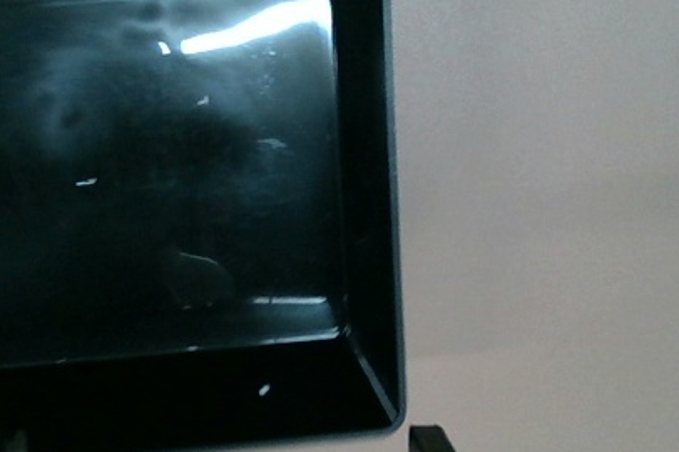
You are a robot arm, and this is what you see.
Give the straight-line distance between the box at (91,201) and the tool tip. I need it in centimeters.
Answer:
Around 25.2 centimetres
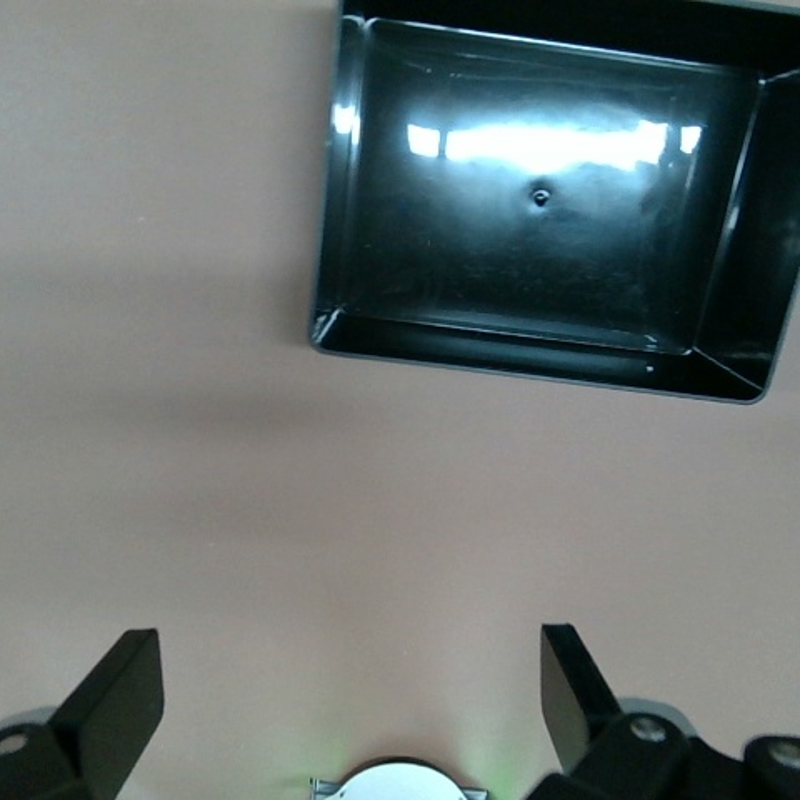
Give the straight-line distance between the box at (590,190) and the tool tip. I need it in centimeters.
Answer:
Around 43.9 centimetres
